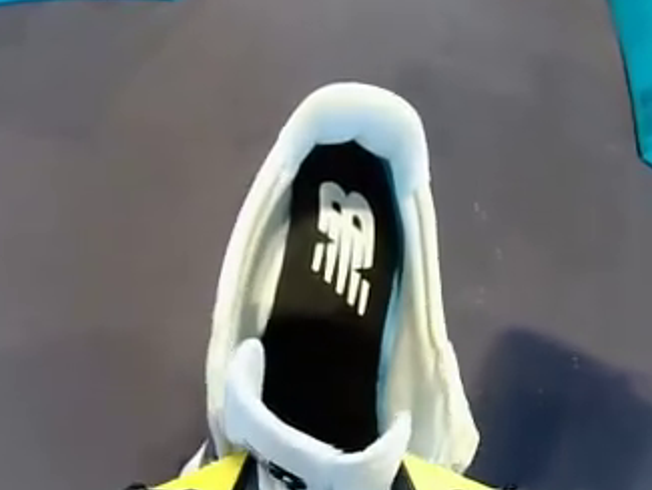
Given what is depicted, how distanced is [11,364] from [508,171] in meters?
0.338

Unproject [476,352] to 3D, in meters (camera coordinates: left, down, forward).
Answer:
(-0.087, 0.060, 0.227)

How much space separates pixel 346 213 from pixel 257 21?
0.209 m

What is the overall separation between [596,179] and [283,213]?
10.33 inches

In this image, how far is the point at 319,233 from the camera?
150 millimetres

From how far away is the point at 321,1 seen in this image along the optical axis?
0.292 meters

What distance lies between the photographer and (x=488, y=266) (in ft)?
0.799

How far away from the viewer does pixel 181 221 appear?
0.227 m

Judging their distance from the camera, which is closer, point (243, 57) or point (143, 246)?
point (143, 246)

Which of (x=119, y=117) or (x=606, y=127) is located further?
(x=606, y=127)

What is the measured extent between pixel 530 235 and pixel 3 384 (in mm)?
342

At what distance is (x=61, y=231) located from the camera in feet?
0.709

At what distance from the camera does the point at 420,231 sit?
145 millimetres

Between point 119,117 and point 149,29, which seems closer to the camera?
point 119,117

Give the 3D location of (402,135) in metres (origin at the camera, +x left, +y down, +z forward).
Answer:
(-0.024, -0.036, 0.132)

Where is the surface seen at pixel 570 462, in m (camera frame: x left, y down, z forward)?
(-0.160, 0.136, 0.213)

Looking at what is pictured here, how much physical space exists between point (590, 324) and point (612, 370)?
0.039 meters

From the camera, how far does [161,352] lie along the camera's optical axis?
205 mm

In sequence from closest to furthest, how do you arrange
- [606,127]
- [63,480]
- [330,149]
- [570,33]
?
[330,149] → [63,480] → [606,127] → [570,33]

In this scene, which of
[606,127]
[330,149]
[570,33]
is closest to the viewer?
[330,149]

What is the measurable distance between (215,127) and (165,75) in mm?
60

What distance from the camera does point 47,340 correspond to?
0.197 meters

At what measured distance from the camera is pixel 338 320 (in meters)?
0.144
